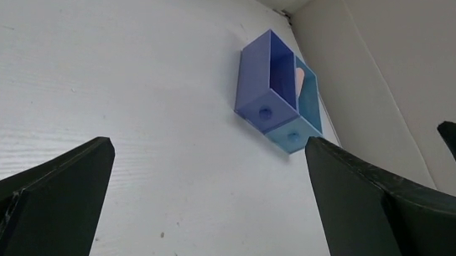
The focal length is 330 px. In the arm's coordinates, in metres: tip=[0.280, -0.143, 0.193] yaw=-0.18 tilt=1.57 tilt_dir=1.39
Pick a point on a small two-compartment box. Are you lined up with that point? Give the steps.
Small two-compartment box: at (282, 111)
Spot straight below the gripper: (48, 236)
Error right in the image ≈ 0.264 m
Error up in the image ≈ 0.232 m
Image right, in the arm's axes = (cos(yaw), sin(yaw)) = (cos(-0.18), sin(-0.18)) = (0.984, -0.179)
Image up, in the arm's axes = (-sin(yaw), cos(yaw)) = (0.179, 0.984)
Move = error right * image right + error up * image up = 0.264 * (0.984, -0.179) + 0.232 * (0.179, 0.984) = (0.301, 0.181) m
Goal = tip + move = (0.280, -0.143) + (0.301, 0.181) = (0.581, 0.038) m
Length of the move = sqrt(0.301^2 + 0.181^2) = 0.351 m
Lined up (within 0.02 m)? 0.351 >= 0.02, so no
